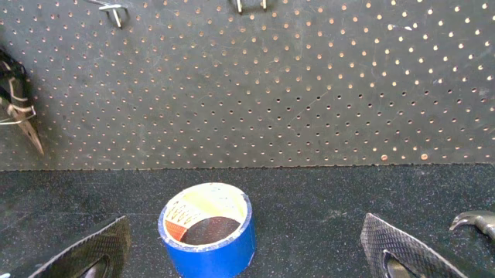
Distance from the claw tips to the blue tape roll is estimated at 14.1 centimetres.
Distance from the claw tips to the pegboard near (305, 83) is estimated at 25.0 centimetres.
